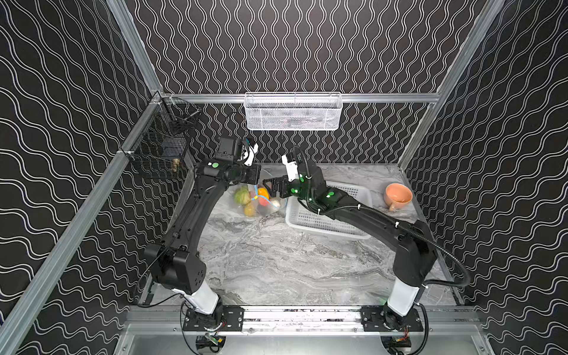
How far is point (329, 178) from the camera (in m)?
1.172
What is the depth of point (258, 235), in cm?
95.9
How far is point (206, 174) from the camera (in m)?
0.533
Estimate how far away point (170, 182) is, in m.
1.060
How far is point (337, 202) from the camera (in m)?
0.591
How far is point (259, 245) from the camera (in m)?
0.933
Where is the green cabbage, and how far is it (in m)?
(242, 195), 1.002 m
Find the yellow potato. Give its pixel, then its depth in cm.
(250, 209), 96.4 cm
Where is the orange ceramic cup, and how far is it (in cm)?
(396, 195), 106.5 cm
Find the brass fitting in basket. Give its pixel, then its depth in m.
(175, 161), 0.829 m
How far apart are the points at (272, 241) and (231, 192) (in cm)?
34.0
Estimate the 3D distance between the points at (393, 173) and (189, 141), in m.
1.093
